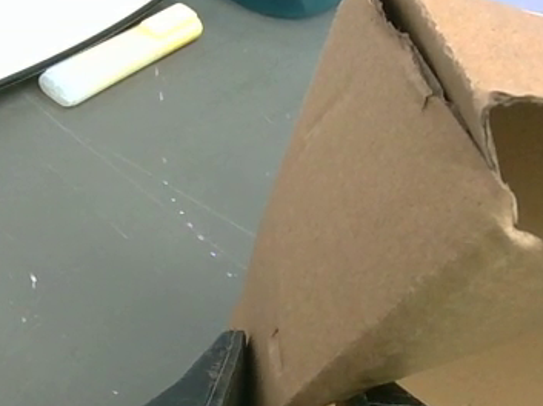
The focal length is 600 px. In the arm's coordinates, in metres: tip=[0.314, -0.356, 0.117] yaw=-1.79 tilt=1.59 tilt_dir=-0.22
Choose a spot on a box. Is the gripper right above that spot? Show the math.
Box: at (474, 262)
Spot straight below the gripper: (290, 347)
Offset right in the image ~ 0.001 m
Offset up in the image ~ -0.036 m (measured in the arm's xy plane; from this camera angle, the point appears above the landing spot)
Image right, in the arm's axes = (cos(yaw), sin(yaw)) = (cos(-1.79), sin(-1.79)) = (-0.217, -0.976)
Image up, in the arm's axes = (-sin(yaw), cos(yaw)) = (0.976, -0.217)
Move = offset right * image right + offset up * image up = 0.001 * (-0.217, -0.976) + (-0.036) * (0.976, -0.217) = (-0.035, 0.007) m
Target = tip + move = (0.314, -0.356) + (-0.035, 0.007) = (0.279, -0.349) m
Distance to move = sqrt((-0.035)**2 + 0.007**2) = 0.036 m
Lined up (within 0.02 m)? 0.036 >= 0.02, so no
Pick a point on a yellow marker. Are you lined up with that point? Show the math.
Yellow marker: at (99, 68)
Spot straight below the gripper: (290, 347)
Offset right in the image ~ -0.086 m
Offset up in the image ~ 0.211 m
Image right, in the arm's axes = (cos(yaw), sin(yaw)) = (cos(-1.79), sin(-1.79)) = (-0.217, -0.976)
Image up, in the arm's axes = (-sin(yaw), cos(yaw)) = (0.976, -0.217)
Move = offset right * image right + offset up * image up = -0.086 * (-0.217, -0.976) + 0.211 * (0.976, -0.217) = (0.225, 0.038) m
Target = tip + move = (0.314, -0.356) + (0.225, 0.038) = (0.539, -0.318) m
Distance to move = sqrt(0.225**2 + 0.038**2) = 0.228 m
Lined up (within 0.02 m)? 0.228 >= 0.02, so no
